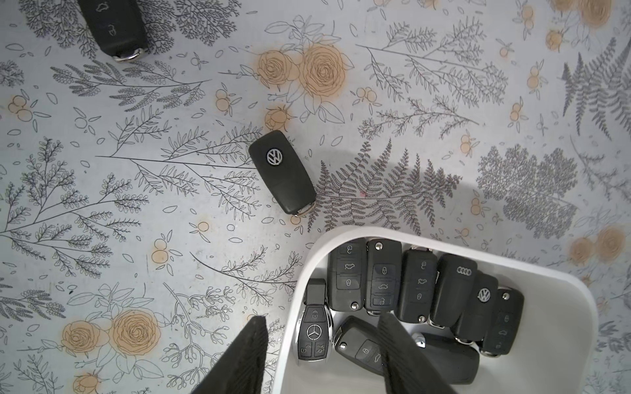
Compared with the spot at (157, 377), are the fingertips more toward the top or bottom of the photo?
Top.
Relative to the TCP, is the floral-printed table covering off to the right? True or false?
True.
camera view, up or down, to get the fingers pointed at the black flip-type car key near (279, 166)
up
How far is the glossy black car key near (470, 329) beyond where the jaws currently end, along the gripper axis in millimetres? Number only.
75
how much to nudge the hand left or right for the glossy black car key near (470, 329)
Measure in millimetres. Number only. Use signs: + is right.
146
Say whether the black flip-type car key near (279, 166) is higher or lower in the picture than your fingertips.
Higher.
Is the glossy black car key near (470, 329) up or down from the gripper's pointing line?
down
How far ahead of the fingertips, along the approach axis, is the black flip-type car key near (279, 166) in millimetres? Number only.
109
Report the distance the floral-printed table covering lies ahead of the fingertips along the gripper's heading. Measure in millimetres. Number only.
164
